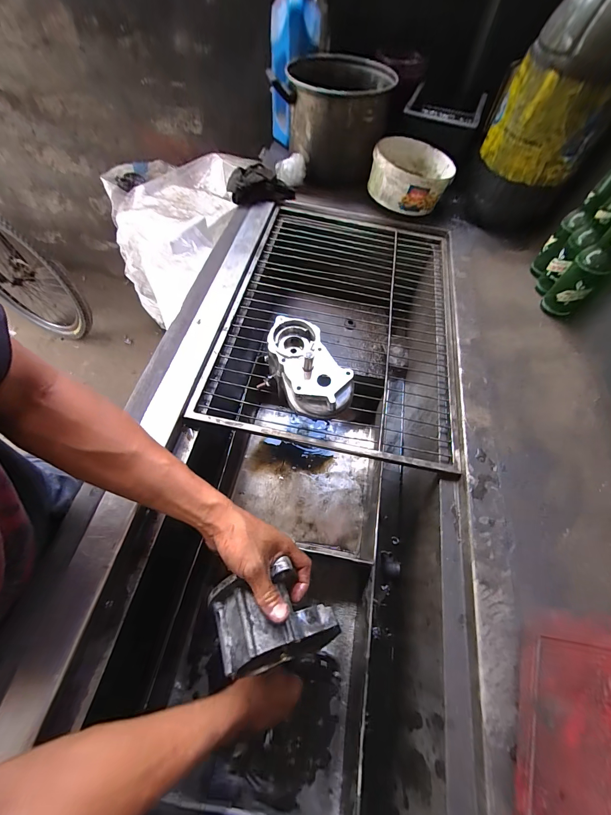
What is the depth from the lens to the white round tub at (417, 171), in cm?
76.0
